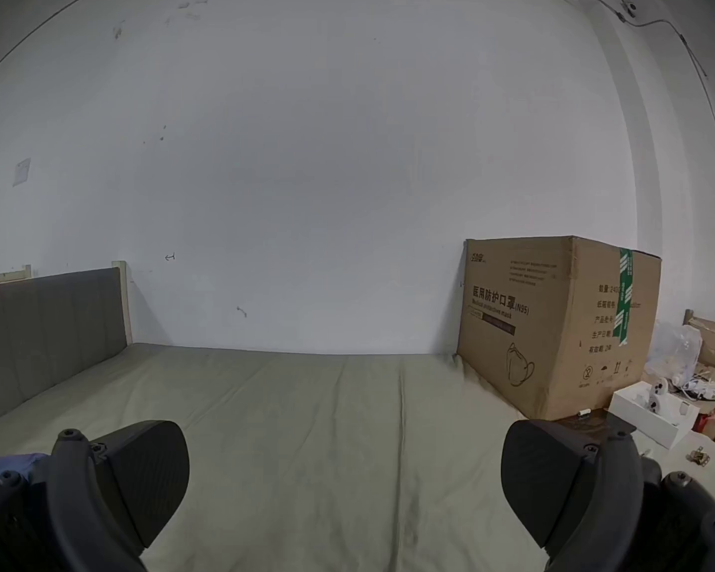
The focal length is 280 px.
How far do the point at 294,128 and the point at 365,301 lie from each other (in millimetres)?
761

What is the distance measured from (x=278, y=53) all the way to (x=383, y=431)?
1470mm

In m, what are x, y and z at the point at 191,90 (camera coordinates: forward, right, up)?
(0.923, -0.730, 0.890)

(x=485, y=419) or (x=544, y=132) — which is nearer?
(x=485, y=419)

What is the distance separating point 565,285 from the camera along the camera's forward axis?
22.38 inches

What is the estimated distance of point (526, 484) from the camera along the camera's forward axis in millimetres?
63

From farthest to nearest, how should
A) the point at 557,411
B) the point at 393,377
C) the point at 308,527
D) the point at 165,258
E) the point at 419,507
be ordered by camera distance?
the point at 165,258 > the point at 393,377 > the point at 557,411 > the point at 419,507 > the point at 308,527

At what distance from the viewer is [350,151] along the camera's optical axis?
1044 mm

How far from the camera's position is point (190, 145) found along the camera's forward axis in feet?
3.166

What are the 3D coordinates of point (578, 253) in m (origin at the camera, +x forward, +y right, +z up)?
(0.545, 0.531, 0.080)

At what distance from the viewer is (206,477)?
389mm

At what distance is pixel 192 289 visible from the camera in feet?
3.430

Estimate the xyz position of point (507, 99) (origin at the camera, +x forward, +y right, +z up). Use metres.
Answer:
(1.064, 0.745, 0.907)

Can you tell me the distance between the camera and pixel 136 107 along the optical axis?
89.3 cm

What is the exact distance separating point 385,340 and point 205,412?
0.752m

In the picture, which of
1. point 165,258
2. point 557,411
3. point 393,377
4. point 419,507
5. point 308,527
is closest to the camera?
point 308,527

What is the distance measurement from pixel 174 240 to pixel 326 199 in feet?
2.180

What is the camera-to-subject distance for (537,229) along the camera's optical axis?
116.5cm

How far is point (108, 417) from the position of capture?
469 mm

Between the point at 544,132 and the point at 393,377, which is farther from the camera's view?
the point at 544,132

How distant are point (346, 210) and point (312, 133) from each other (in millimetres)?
348

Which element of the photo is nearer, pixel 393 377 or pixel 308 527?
pixel 308 527

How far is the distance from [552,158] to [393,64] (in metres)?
0.898
